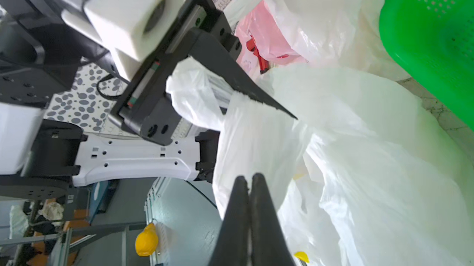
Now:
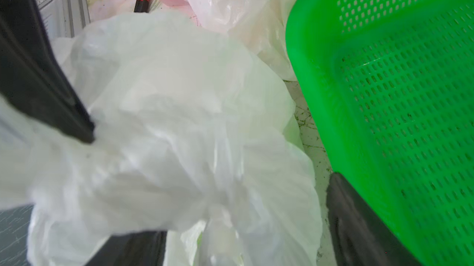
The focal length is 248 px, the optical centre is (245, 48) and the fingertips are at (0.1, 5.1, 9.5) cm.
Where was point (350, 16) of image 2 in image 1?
[437, 2]
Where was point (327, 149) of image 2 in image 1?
[472, 126]
